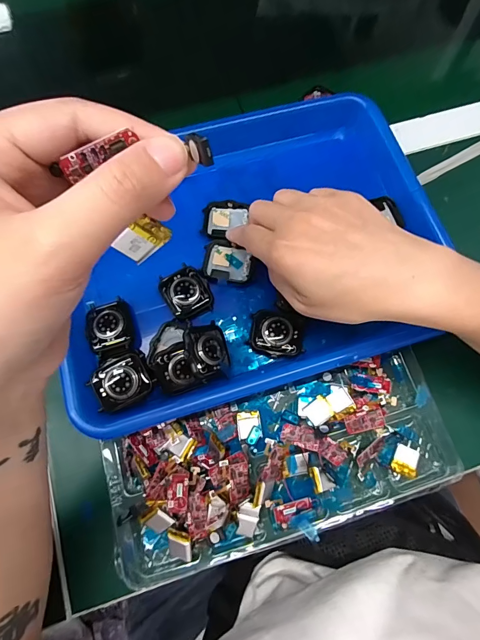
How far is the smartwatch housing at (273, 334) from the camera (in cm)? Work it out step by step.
Endpoints: (250, 333), (303, 333)
Actual size ~ 4.3 cm
Size in the image = 303 - 250 = 53 px
Focal length ~ 370 px
Depth = focal length * actual size / size in the image = 370 * 4.3 / 53 = 30.0 cm
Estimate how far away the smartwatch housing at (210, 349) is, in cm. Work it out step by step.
Endpoints: (191, 325), (204, 382)
Actual size ~ 4.5 cm
Size in the image = sqrt((204 - 191)**2 + (382 - 325)**2) = 58 px
Depth = focal length * actual size / size in the image = 370 * 4.5 / 58 = 28.7 cm
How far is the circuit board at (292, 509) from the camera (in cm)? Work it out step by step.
Endpoints: (274, 517), (312, 505)
Actual size ~ 3.0 cm
Size in the image = sqrt((312 - 274)**2 + (517 - 505)**2) = 40 px
Depth = focal length * actual size / size in the image = 370 * 3.0 / 40 = 27.8 cm
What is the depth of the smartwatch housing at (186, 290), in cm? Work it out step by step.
Endpoints: (175, 272), (199, 316)
Actual size ~ 4.2 cm
Size in the image = sqrt((199 - 175)**2 + (316 - 272)**2) = 50 px
Depth = focal length * actual size / size in the image = 370 * 4.2 / 50 = 31.1 cm
